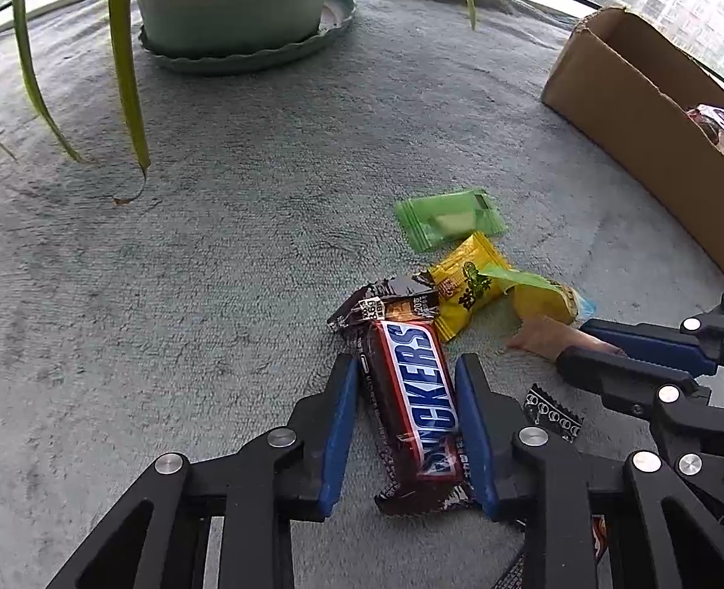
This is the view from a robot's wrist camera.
For my depth test, please say which of the spot at pixel (451,220) and the spot at pixel (386,490) is the farther object. Answer: The spot at pixel (451,220), it's more distant.
Need to know the nearer one: the spot at pixel (402,221) or the spot at pixel (367,442). Answer: The spot at pixel (367,442).
For this image, determine the depth of the spot at pixel (360,568). Answer: 10.4 cm or so.
How far back from the lens is the spot at pixel (356,467)? Answer: It's about 11.8 cm away.
how about the spot at pixel (493,180), is it farther than 30 cm from the camera Answer: Nope
dist the spot at pixel (356,467) to the spot at pixel (386,490)? Answer: Approximately 1.3 cm.
